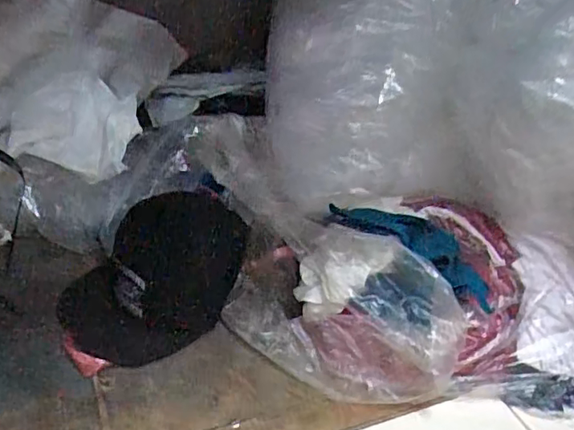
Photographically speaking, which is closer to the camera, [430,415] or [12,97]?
[430,415]

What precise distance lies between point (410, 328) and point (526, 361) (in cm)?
14.4

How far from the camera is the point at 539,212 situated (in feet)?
2.285

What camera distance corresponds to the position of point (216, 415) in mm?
595

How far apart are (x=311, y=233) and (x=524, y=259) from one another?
10.21 inches

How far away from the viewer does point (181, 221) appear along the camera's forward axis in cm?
78.9

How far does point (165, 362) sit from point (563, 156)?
0.495 meters

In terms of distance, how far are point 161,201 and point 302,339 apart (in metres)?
0.275

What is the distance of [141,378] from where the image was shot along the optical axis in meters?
0.622

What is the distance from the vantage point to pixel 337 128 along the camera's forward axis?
0.746 m

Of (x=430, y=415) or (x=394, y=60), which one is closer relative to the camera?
(x=430, y=415)

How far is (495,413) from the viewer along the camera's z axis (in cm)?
62.2

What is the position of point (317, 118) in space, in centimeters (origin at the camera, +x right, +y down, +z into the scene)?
(4.1, -12.9, 76.7)

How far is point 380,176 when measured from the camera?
731 mm

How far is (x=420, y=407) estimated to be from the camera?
0.621m

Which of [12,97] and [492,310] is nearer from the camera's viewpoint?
[492,310]

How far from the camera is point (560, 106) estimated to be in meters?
0.596

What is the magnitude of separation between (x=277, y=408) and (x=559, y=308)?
1.139ft

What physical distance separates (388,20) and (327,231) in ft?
1.136

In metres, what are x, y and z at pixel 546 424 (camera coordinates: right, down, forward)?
(0.277, 0.225, 0.626)

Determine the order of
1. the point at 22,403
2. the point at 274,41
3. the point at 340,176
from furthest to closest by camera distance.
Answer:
the point at 274,41
the point at 340,176
the point at 22,403

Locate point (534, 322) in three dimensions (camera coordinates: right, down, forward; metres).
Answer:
(0.282, 0.123, 0.667)

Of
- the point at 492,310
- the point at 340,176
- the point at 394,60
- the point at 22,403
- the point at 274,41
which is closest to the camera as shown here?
the point at 22,403
